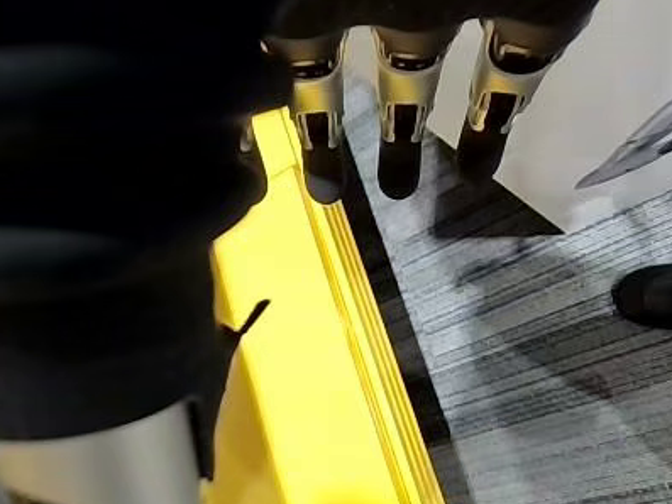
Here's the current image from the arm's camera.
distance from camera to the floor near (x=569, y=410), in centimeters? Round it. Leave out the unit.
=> 55
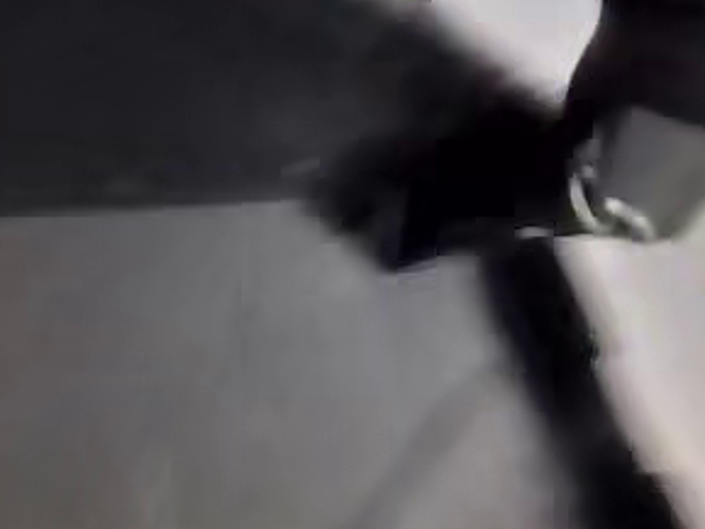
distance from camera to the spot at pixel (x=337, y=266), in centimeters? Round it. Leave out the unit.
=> 11
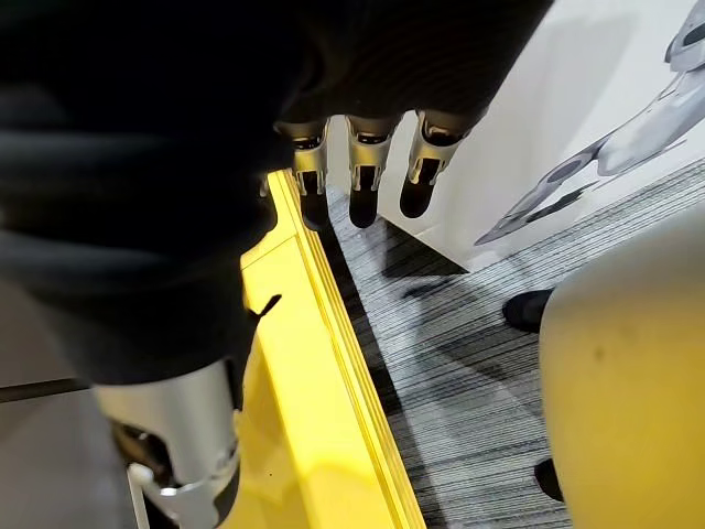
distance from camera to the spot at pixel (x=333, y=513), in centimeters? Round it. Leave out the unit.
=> 46
